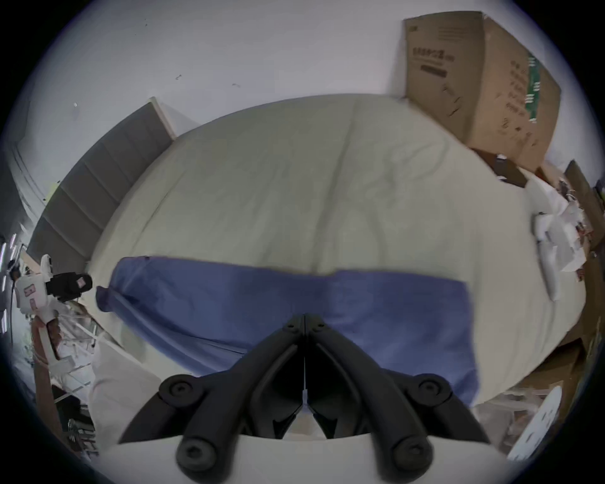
[request] From the camera, how far is point (253,120)?
a) 34.8 centimeters
b) 62.5 centimeters
c) 10.8 centimeters
d) 19.4 centimeters
[reply] b
[request] Now find how far point (165,246) is from point (395,298).
a) 86.5 centimeters
b) 60.7 centimeters
c) 42.5 centimeters
d) 123.5 centimeters
[reply] c
[request] Okay, how far behind point (328,208) does point (224,186) sit?
a) 9.2 centimeters
b) 4.2 centimeters
[reply] a
[request] How far off is point (253,120) from point (439,241)?
a) 77.3 centimeters
b) 23.0 centimeters
c) 42.1 centimeters
d) 12.5 centimeters
[reply] a
[request] What depth would a depth sensor at the camera report for point (395,298)?
a) 35.0 centimeters
b) 18.7 centimeters
[reply] b
[request] In three-dimensional space, how far apart are point (322,295) and point (328,208)?
a) 6.9 centimeters
b) 14.0 centimeters
[reply] b
[request] depth from camera for point (165,246)
a) 53.9 centimeters
b) 10.5 centimeters
c) 31.2 centimeters
d) 18.1 centimeters
[reply] c
[request] Tell me the distance from the viewpoint to point (322,295).
a) 20.7 centimeters
b) 37.4 centimeters
[reply] a
